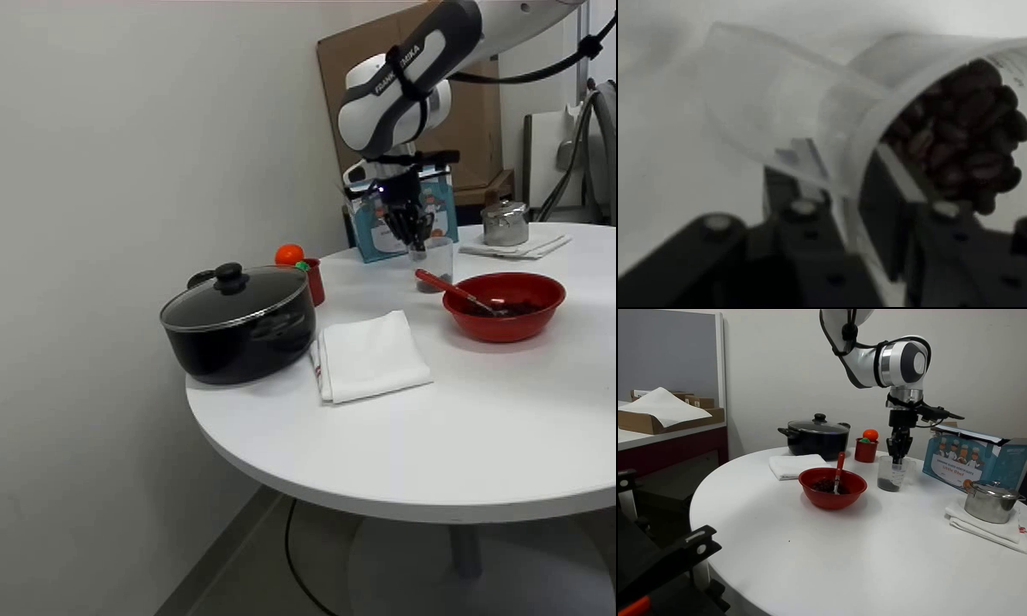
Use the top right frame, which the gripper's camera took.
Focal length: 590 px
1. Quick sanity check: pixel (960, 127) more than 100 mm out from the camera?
Yes
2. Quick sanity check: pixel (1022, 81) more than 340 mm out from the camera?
No
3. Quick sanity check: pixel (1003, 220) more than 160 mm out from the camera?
Yes
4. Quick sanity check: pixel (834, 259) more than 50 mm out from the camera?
Yes
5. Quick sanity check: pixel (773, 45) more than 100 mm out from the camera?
Yes
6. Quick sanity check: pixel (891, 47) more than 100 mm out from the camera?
Yes
